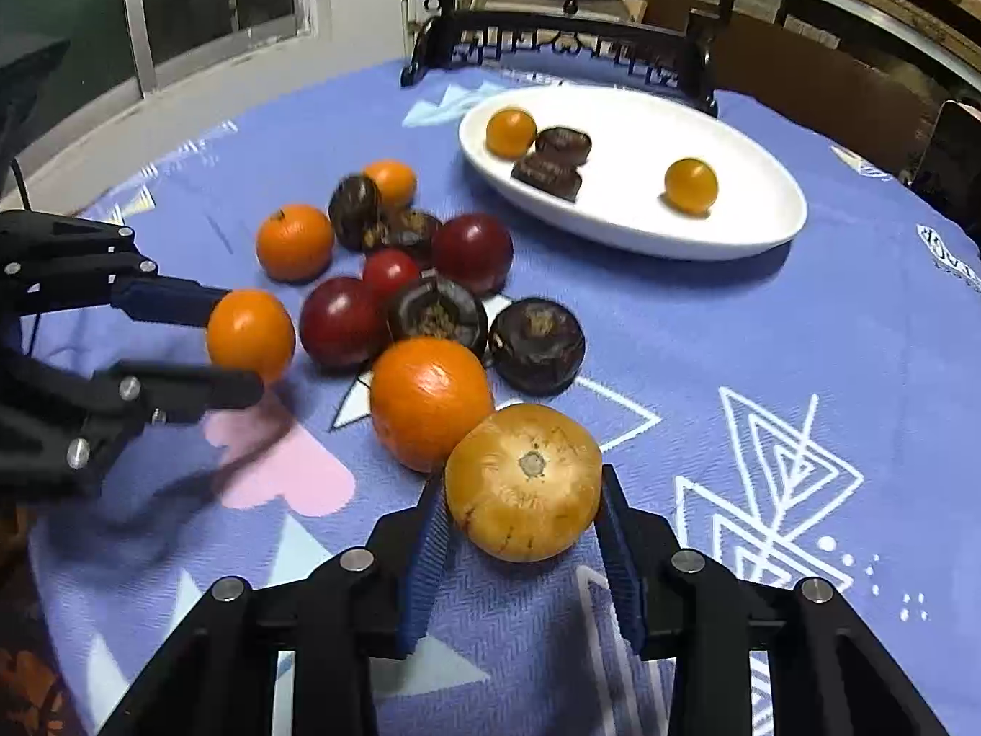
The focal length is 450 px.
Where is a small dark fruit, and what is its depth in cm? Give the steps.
Pixel: (535, 337)
Endpoints: (492, 326), (581, 364)
Apparent size = √((581 − 492)² + (364 − 326)²) = 97 px
Actual size ≈ 3.9 cm
Distance from the camera = focal length × actual size / apparent size = 450 × 3.9 / 97 = 18.1 cm
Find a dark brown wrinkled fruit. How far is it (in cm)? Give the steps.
Pixel: (439, 308)
Endpoints: (389, 302), (486, 323)
Apparent size = √((486 − 389)² + (323 − 302)²) = 99 px
Actual size ≈ 4.0 cm
Distance from the camera = focal length × actual size / apparent size = 450 × 4.0 / 99 = 18.2 cm
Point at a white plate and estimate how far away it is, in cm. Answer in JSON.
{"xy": [639, 132], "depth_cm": 35.1}
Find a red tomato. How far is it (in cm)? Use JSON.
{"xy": [391, 269], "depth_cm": 19.3}
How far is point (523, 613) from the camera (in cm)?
12.7
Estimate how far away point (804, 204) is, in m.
0.25
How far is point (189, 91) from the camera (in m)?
0.79
